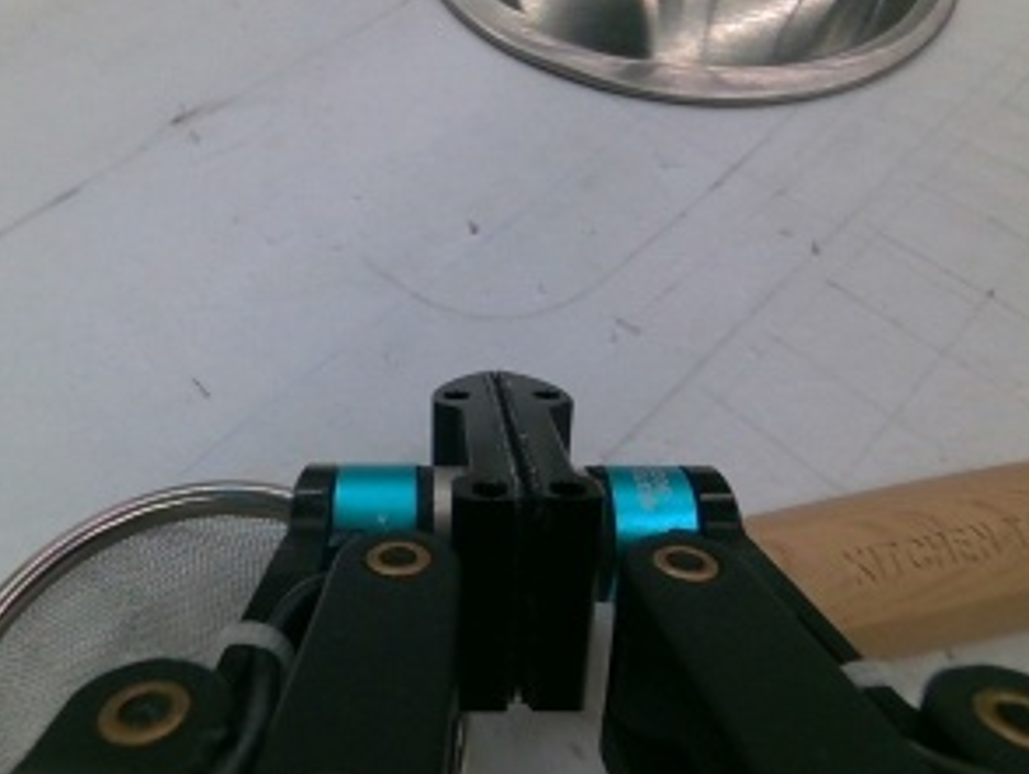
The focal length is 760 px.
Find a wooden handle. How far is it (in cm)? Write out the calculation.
Location: (957, 558)
Endpoints: (952, 479), (983, 637)
Size in the image = sqrt((983 - 952)^2 + (637 - 479)^2) = 161 px
Actual size: about 2.4 cm
Depth = focal length * actual size / size in the image = 760 * 2.4 / 161 = 11.3 cm
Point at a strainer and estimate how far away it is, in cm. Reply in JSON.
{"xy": [134, 590], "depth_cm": 10.2}
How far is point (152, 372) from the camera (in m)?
0.144
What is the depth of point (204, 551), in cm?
10.5
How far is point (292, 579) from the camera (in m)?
0.069
